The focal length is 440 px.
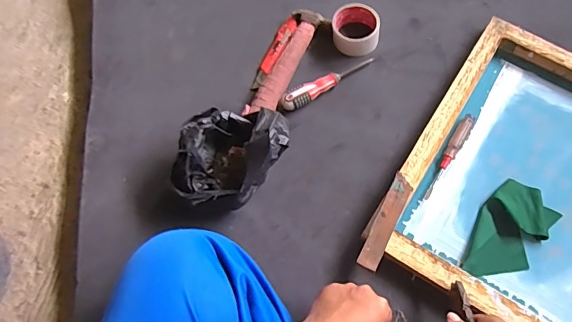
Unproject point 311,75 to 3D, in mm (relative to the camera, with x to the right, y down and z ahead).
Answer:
(51, -155, 781)

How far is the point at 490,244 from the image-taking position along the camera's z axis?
61.2 cm

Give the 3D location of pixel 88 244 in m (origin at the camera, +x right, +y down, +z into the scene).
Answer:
(-0.278, 0.118, 0.710)

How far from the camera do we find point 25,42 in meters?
0.908

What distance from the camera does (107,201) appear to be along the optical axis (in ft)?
2.407

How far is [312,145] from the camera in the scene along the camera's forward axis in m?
0.720

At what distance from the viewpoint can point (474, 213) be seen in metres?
0.642

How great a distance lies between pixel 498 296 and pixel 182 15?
712 millimetres

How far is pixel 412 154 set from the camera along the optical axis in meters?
0.662

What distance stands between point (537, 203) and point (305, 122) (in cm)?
39.2

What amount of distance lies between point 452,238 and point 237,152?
356 millimetres

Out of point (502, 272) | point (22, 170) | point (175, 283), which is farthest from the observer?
point (22, 170)

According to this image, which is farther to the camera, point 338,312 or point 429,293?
point 429,293

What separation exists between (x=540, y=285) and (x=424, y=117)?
1.036 feet

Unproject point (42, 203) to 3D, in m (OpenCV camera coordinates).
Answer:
(-0.372, 0.063, 0.776)

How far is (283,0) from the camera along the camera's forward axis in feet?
2.792

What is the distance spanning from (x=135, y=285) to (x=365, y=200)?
0.340m

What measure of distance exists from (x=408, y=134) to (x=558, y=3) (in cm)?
41.0

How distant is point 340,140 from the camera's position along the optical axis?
72.1 cm

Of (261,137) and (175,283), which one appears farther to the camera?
(261,137)

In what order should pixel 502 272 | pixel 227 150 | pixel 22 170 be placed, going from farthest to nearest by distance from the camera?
pixel 22 170 > pixel 227 150 > pixel 502 272

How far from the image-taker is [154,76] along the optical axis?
811mm

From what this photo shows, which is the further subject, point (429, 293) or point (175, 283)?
point (429, 293)
